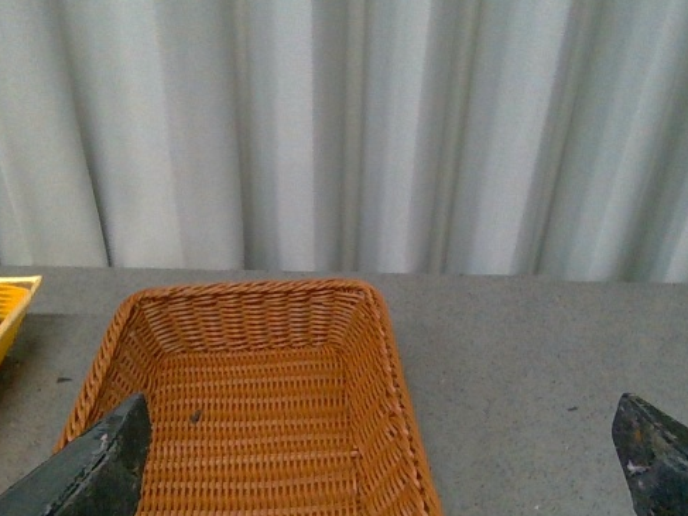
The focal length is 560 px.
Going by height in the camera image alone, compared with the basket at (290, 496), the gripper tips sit higher.
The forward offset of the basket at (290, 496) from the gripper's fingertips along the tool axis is 8 inches.
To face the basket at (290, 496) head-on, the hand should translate 1 inch left and 10 inches down.
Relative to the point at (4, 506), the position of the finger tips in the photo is higher.
